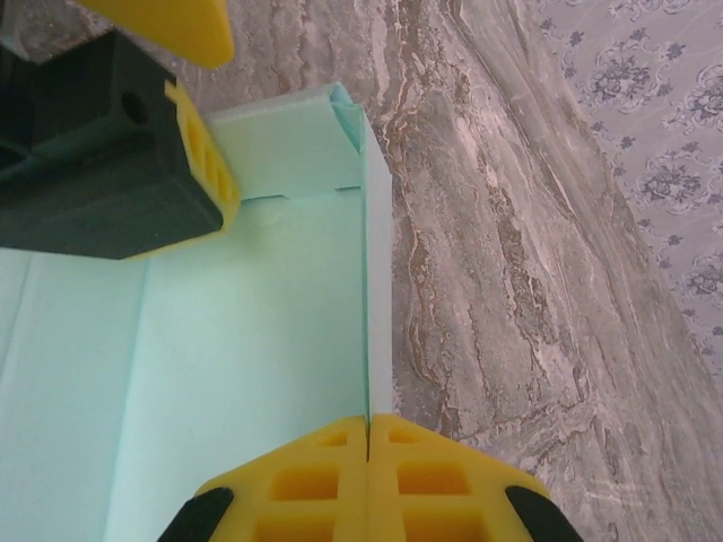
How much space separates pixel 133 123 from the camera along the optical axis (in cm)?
8.2

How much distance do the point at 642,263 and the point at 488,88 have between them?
243 millimetres

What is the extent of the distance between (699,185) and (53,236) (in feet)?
1.70

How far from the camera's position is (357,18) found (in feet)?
0.91

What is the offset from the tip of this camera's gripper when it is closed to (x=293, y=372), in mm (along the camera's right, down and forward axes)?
(-24, -3, 49)

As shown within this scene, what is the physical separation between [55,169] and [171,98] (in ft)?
0.09

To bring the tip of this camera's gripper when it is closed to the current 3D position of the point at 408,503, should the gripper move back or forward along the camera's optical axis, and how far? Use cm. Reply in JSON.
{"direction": "back", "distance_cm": 3.3}

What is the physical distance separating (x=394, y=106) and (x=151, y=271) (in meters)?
0.18

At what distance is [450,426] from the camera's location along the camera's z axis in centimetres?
24.5

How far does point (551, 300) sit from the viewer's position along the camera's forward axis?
33.0 cm

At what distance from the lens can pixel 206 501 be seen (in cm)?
6.1

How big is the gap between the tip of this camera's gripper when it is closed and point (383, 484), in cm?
2.9

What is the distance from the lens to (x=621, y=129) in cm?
44.3

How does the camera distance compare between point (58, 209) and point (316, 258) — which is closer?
point (58, 209)

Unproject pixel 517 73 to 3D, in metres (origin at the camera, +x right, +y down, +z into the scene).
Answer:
(0.134, -0.171, 0.380)

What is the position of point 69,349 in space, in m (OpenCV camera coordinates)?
(-0.091, 0.024, 0.136)

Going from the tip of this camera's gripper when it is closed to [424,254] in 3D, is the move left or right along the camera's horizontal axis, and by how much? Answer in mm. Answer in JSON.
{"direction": "right", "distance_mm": 35}

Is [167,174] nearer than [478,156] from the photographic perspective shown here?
Yes

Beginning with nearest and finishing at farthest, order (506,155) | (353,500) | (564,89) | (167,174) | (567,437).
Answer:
(353,500), (167,174), (567,437), (506,155), (564,89)

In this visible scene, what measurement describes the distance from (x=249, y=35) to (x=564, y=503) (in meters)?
0.34

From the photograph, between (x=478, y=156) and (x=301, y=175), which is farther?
(x=478, y=156)

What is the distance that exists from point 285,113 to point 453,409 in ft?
0.63

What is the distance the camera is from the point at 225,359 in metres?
0.15

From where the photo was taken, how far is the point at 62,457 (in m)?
0.13

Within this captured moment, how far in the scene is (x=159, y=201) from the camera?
9.6 cm

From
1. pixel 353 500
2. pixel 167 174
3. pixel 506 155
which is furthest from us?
pixel 506 155

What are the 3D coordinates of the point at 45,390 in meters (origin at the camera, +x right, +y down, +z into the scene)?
(-0.093, 0.035, 0.128)
